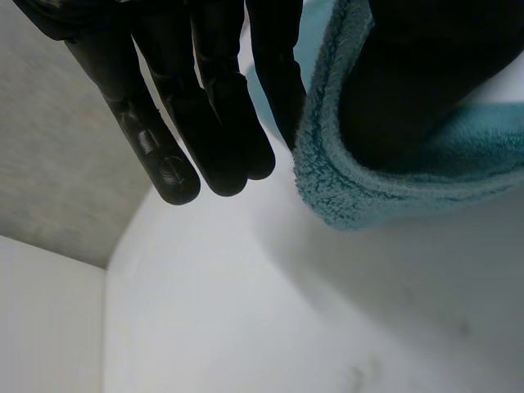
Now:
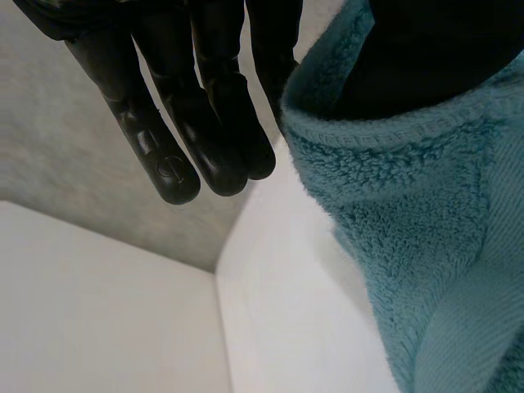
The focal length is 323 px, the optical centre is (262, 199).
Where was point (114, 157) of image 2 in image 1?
[5, 156]
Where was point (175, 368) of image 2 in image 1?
[51, 349]
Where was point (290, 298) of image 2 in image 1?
[152, 287]
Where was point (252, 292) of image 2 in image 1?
[130, 284]
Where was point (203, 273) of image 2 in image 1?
[94, 269]
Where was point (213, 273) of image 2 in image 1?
[104, 268]
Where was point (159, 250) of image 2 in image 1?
[51, 247]
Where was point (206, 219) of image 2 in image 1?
[101, 219]
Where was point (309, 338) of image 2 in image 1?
[157, 316]
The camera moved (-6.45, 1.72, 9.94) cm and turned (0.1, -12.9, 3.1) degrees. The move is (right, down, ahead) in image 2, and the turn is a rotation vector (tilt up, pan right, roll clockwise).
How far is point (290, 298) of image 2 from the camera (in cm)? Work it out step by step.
In image 1: (152, 287)
Lens distortion: small
Without the rotation = (152, 287) rotated by (-0.1, 12.9, -3.1) degrees = (233, 287)
Parallax in x = 233 - 290 = -57 px
Pixels from centre = 233 - 262 = -29 px
Depth = (focal length · move right - pixels from centre · move ahead) / parallax = (323 · (-6.45) - (-29) · 9.94) / (-57) = (-2083.35 - (-288.26)) / (-57) = -1795.09 / (-57) = 31.5 cm
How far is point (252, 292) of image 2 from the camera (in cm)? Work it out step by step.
In image 1: (130, 284)
Lens distortion: small
Without the rotation = (130, 284) rotated by (-0.1, 12.9, -3.1) degrees = (213, 284)
Parallax in x = 213 - 252 = -39 px
Pixels from centre = 213 - 262 = -49 px
Depth = (focal length · move right - pixels from centre · move ahead) / parallax = (323 · (-6.45) - (-49) · 9.94) / (-39) = (-2083.35 - (-487.06)) / (-39) = -1596.29 / (-39) = 40.9 cm
